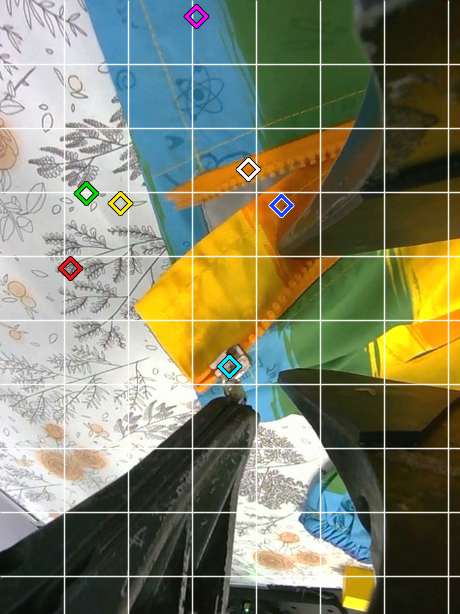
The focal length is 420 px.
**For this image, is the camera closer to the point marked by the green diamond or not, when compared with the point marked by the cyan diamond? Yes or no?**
No

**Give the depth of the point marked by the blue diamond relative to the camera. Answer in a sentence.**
The point marked by the blue diamond sits about 14.7 centimeters away.

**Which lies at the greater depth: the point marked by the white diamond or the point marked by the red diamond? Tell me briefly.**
Looks like the point marked by the red diamond.

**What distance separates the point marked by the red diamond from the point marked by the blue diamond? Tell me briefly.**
13.7 centimeters or so.

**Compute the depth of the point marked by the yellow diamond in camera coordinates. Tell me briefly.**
Maybe 20.0 centimeters.

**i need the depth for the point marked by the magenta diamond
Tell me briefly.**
Close to 14.2 centimeters.

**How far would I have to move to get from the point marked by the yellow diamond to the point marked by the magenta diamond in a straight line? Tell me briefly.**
Estimated: 8.6 centimeters.

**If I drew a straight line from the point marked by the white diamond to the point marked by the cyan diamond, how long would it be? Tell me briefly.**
Somewhere around 7.8 centimeters.

